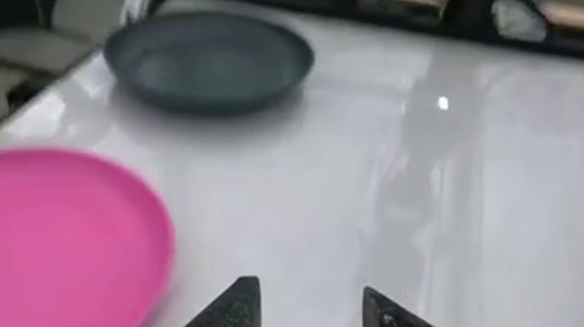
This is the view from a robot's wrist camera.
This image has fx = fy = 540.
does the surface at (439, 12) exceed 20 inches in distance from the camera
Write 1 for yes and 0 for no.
1
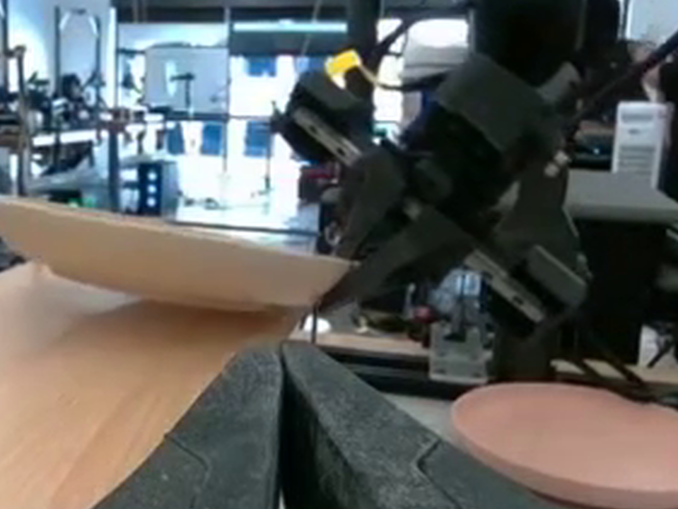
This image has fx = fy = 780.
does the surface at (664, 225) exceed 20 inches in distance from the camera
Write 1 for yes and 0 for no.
1
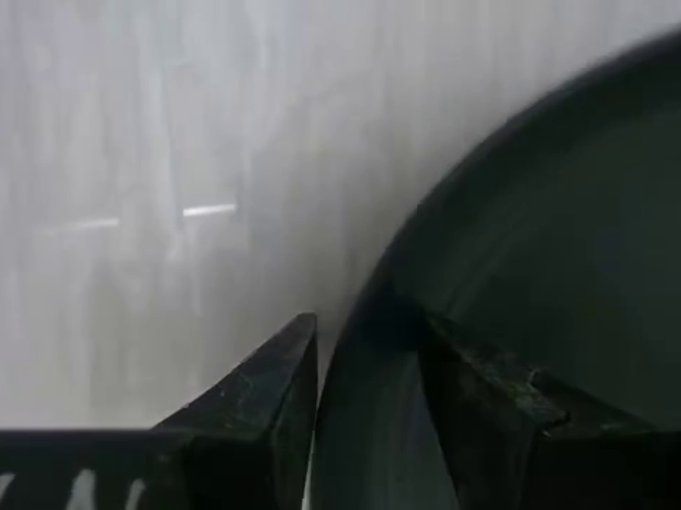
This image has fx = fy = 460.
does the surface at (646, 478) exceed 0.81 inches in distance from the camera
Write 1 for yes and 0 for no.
1
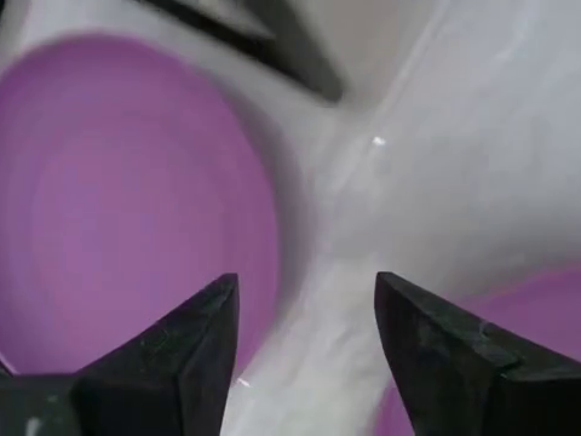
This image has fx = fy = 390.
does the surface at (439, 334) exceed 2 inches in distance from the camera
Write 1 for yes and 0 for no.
1
